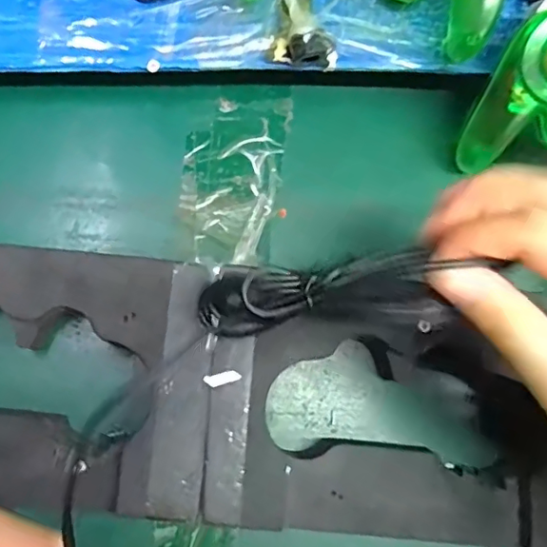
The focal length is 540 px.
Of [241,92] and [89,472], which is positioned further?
[241,92]

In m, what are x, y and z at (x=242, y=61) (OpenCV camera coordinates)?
(-0.018, -0.119, 0.298)

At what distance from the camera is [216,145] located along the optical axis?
325 mm

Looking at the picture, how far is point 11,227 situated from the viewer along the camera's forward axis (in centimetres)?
30.0

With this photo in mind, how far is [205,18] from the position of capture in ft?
0.98

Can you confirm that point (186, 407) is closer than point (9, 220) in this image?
Yes

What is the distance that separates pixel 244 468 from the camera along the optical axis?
26.9 centimetres

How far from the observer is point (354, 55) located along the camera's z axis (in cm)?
30.8

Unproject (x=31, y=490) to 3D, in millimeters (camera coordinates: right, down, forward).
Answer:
(-120, 107, 259)

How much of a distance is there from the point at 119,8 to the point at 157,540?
29.5 cm

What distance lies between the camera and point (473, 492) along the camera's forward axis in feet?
0.98

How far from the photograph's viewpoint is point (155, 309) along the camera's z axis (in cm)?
27.7

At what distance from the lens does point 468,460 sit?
12.65 inches

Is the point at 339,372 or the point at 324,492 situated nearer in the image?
the point at 324,492

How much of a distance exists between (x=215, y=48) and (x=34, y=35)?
102mm

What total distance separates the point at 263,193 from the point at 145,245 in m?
0.08

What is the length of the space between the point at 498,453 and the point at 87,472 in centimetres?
22.1

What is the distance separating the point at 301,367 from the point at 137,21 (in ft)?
0.71

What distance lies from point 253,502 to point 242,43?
0.785ft

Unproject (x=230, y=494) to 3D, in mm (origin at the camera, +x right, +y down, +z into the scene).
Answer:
(-22, 105, 266)

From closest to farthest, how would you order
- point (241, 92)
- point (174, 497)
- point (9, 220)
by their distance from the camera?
point (174, 497) < point (9, 220) < point (241, 92)

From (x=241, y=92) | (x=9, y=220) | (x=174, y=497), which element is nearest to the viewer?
(x=174, y=497)

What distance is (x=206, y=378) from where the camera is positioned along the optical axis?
10.72 inches
